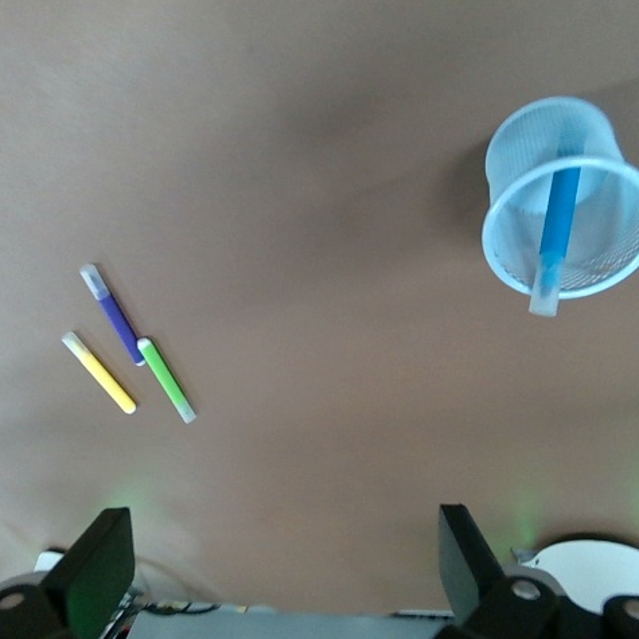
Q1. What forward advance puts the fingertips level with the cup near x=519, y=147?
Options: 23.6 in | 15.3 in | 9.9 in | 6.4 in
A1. 6.4 in

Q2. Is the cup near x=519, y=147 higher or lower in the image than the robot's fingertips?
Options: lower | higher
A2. higher

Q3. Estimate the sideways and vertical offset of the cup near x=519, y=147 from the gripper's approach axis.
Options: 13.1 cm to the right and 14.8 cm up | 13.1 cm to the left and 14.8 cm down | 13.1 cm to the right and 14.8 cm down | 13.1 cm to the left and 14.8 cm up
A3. 13.1 cm to the right and 14.8 cm up

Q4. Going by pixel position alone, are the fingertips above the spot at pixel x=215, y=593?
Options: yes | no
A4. yes

